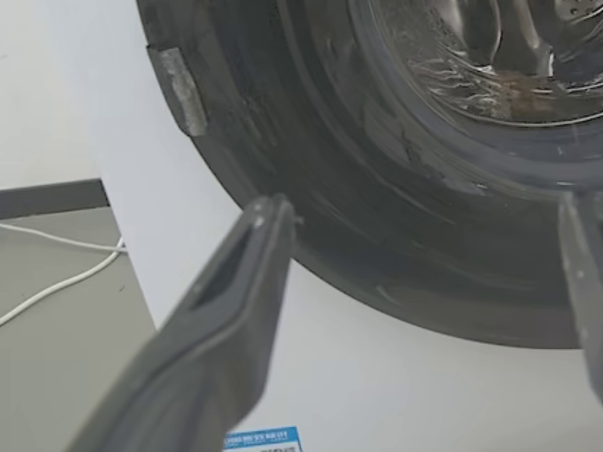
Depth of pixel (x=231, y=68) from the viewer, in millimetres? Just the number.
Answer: 363
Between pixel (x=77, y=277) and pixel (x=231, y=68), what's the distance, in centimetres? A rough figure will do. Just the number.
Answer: 79
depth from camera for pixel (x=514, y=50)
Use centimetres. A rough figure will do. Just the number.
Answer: 42
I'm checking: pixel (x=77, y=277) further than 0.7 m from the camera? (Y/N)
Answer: Y
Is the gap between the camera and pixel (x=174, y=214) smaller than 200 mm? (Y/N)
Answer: N
